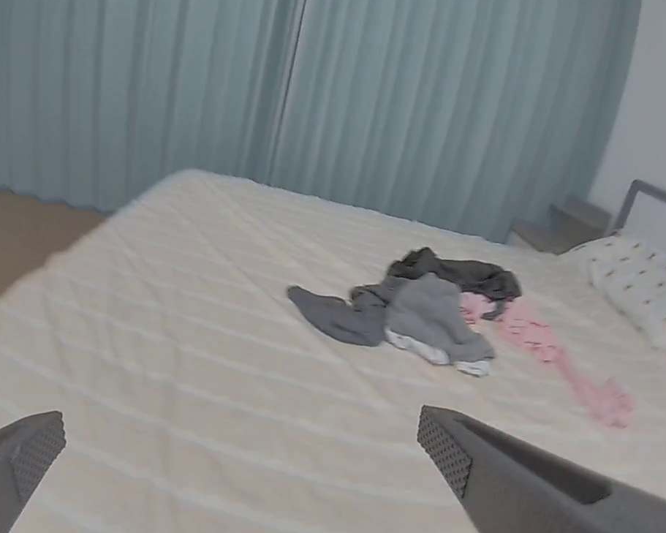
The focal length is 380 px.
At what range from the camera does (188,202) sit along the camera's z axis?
1109 mm

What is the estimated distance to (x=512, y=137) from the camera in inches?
68.65

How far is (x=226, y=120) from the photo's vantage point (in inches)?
62.89

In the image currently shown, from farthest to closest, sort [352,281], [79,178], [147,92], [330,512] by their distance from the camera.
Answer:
[79,178] > [147,92] > [352,281] > [330,512]

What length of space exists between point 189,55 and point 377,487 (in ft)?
5.619

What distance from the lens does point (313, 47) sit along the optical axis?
147.8 centimetres

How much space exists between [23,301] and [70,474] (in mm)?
351

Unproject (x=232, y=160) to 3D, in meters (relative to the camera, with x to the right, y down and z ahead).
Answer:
(-0.456, -0.495, 1.678)

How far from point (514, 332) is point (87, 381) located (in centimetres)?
89.0

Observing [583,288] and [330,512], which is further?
[583,288]

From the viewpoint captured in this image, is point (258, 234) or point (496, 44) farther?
point (496, 44)

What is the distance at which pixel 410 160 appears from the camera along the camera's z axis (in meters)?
1.753

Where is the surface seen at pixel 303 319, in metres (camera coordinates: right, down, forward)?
(-0.054, 0.101, 0.732)

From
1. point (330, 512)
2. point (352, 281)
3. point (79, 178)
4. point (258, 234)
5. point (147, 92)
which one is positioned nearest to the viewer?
point (330, 512)

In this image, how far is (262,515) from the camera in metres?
0.372

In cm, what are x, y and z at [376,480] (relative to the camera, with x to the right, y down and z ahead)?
(6.4, 27.1, 46.2)

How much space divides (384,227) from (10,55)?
199.1 centimetres

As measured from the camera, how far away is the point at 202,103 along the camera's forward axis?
1555 millimetres

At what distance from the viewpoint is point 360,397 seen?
23.35 inches

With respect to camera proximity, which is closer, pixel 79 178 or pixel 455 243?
pixel 455 243

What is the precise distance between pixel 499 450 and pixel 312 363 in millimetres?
568

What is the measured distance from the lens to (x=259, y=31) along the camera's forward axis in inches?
56.25

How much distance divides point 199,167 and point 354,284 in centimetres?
114.9
